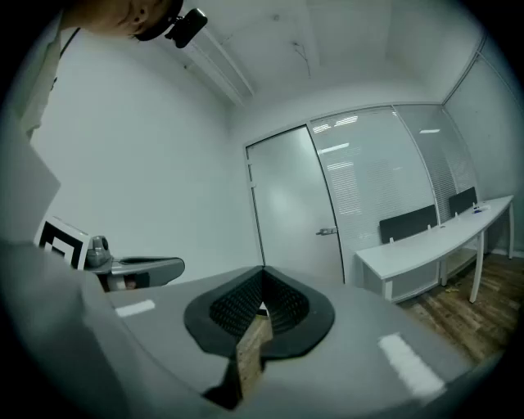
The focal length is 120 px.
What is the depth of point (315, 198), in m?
1.220
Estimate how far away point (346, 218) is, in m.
1.074
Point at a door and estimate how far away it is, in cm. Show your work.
Location: (295, 205)
Endpoints: (255, 212), (330, 199)
Size in pixels = √((330 − 255)² + (212 − 199)²) = 76 px
True size ≈ 84.1 cm
Depth = focal length × true size / size in pixels = 120 × 84.1 / 76 = 132.8 cm
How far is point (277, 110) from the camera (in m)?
1.481
